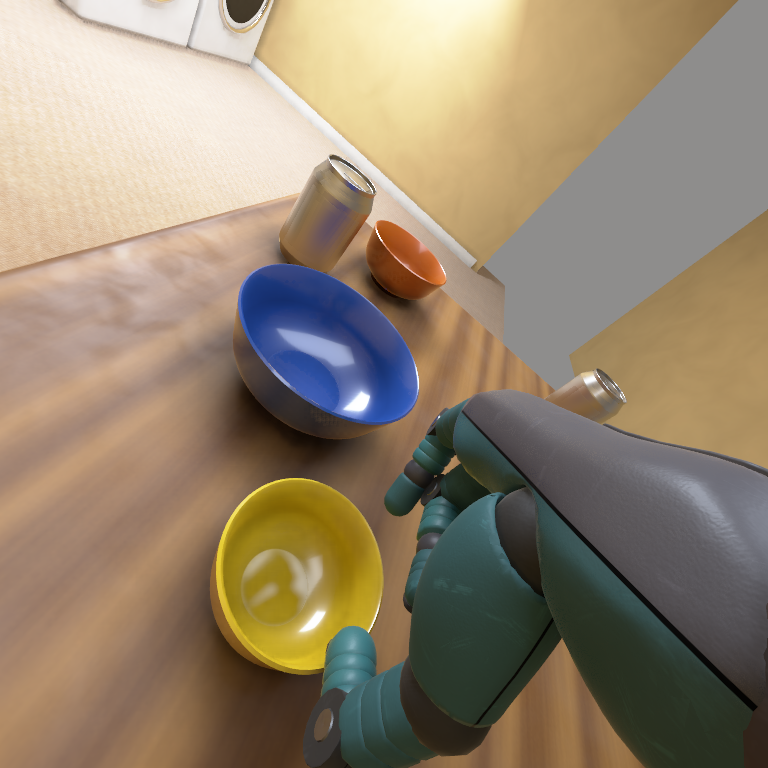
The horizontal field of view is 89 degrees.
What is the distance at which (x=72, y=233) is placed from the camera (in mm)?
1296

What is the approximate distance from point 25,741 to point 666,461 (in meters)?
0.189

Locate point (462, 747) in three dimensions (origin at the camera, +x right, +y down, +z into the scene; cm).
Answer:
(1.7, 7.7, 8.3)

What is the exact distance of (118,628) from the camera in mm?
145

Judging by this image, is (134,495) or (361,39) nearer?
(134,495)

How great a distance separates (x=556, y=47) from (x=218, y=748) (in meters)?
4.233

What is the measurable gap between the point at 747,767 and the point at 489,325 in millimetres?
3431

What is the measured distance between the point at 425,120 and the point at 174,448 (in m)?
4.117

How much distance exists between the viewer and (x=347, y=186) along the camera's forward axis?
31.9cm

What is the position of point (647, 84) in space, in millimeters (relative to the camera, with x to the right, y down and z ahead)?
(2037, -2315, 3002)

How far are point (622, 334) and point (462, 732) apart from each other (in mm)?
4383

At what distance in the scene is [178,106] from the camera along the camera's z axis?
229.8 cm

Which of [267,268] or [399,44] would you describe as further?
[399,44]

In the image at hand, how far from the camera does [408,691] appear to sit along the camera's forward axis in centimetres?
8.8

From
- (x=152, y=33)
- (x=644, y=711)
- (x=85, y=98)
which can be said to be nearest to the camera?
(x=644, y=711)

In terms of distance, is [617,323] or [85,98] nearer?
[85,98]

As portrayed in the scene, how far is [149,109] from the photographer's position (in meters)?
2.077

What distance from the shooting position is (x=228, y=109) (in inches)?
107.20

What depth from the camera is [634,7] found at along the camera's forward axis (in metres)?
2.813

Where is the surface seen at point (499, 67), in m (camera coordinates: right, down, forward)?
(0.946, -2.591, 3.180)

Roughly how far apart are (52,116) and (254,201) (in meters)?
0.859

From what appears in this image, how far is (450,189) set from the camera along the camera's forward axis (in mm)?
3737

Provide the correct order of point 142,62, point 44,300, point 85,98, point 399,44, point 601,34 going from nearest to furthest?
point 44,300 → point 85,98 → point 142,62 → point 601,34 → point 399,44
